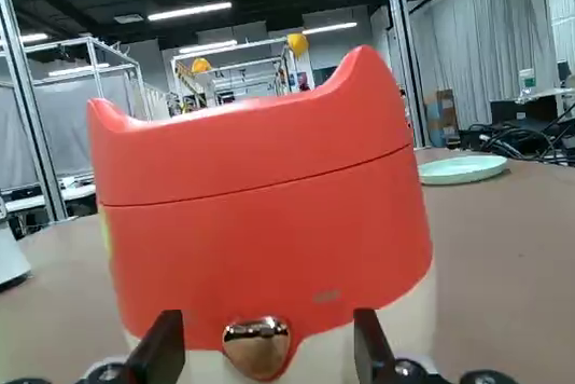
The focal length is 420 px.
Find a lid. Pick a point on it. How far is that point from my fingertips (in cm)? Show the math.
Where the fingertips would meet: at (271, 319), depth: about 15.6 cm
Lid: at (263, 141), depth: about 15.9 cm
Forward = object depth - fingertip depth = 15.9 - 15.6 = 0.3 cm
Right of the fingertips: about -0.3 cm
Down from the fingertips: about -6.7 cm
Straight-line distance = sqrt(forward^2 + right^2 + down^2) = sqrt(0.3^2 + (-0.3)^2 + (-6.7)^2) = 6.7 cm
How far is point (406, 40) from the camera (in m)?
1.30
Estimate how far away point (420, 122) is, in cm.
133.1
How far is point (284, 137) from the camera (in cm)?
16.0
